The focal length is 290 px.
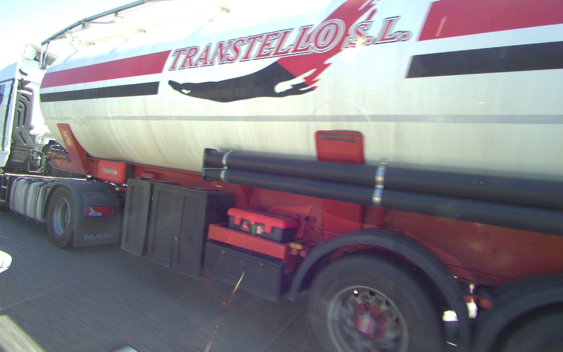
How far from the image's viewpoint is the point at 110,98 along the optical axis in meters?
4.15

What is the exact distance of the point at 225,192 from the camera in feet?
12.0

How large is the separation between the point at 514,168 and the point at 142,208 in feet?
14.0

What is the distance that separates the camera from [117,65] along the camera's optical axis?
4.14 metres

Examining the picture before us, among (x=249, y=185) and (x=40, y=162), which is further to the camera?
(x=40, y=162)

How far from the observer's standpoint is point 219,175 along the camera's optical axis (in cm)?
374

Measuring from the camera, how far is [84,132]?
4862mm

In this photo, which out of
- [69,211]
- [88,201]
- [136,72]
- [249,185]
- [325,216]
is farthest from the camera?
[69,211]

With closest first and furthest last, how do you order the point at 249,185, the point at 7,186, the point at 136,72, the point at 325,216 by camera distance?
the point at 325,216
the point at 249,185
the point at 136,72
the point at 7,186

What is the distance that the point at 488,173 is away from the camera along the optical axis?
2.04m

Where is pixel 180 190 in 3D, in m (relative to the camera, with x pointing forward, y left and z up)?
(3.82, 1.35, -0.09)

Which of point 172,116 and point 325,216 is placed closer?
point 325,216

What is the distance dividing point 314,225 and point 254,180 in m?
1.04

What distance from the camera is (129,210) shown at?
4001mm

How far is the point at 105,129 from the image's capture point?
4439mm

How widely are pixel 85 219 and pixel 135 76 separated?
224cm

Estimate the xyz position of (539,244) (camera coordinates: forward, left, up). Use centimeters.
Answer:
(210, -186, -42)

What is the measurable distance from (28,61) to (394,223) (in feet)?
26.4

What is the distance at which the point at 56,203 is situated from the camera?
5046 mm

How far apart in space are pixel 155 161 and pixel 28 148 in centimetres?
358

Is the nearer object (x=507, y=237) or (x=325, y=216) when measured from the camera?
(x=507, y=237)

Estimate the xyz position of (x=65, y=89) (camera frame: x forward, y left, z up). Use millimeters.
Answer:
(4896, 3669, 1537)

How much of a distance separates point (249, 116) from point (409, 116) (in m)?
1.51
